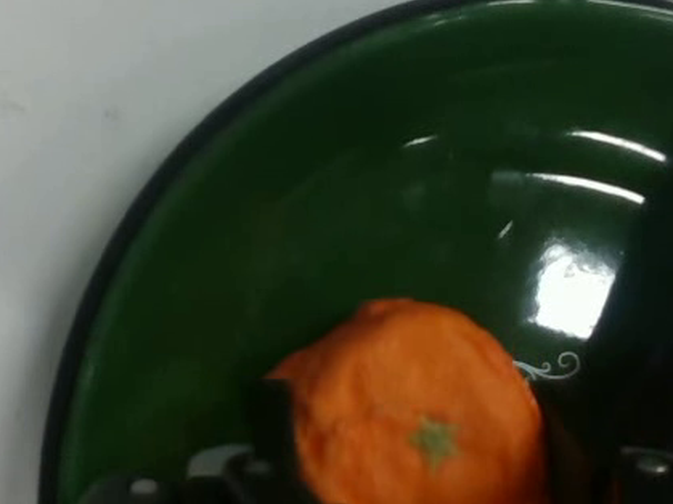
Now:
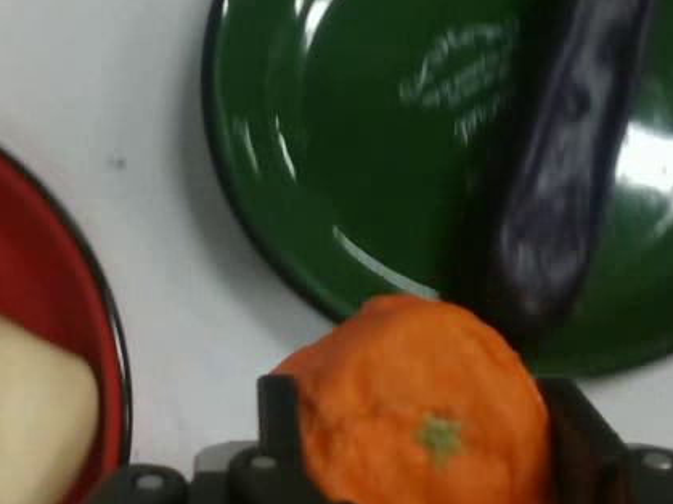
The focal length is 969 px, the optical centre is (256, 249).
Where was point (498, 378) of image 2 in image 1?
moved
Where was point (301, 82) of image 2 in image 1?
[225, 398]
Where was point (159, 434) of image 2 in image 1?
out of view
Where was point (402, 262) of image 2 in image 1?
out of view
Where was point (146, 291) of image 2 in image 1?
out of view
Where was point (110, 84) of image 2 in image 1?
out of view
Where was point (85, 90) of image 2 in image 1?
out of view
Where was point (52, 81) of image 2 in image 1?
out of view
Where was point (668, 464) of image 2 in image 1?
on the gripper
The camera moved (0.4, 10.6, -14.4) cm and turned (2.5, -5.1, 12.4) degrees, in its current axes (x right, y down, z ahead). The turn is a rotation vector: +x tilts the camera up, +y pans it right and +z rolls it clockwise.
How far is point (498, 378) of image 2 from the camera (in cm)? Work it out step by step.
Same point in image 1: it moved, so can't triangulate
Depth by eye ≈ 16.5 cm
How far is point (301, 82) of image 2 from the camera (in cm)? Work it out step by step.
Same point in image 1: (225, 398)
Lens distortion: small
Without the rotation = (225, 398) rotated by (-2.5, 5.1, -12.4) degrees = (348, 436)
Disparity in y = 436 - 82 = 354 px
Pixels from centre = 436 - 249 = 187 px
Depth = (focal length · move down - pixels from centre · move ahead) / disparity = (969 · 10.6 - 187 · (-14.4)) / 354 = (10271.4 - (-2692.8)) / 354 = 12964.2 / 354 = 36.6 cm
